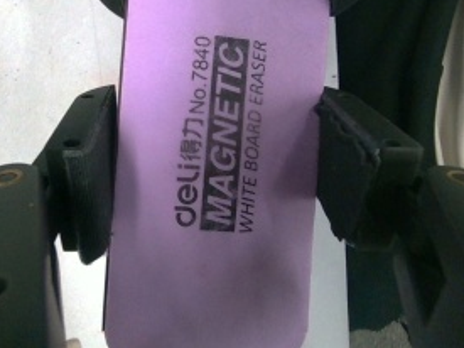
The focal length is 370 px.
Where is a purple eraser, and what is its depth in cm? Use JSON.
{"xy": [226, 31], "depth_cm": 8.5}
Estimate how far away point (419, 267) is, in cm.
6.8
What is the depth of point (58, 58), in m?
0.164
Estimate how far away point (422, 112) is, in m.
0.246
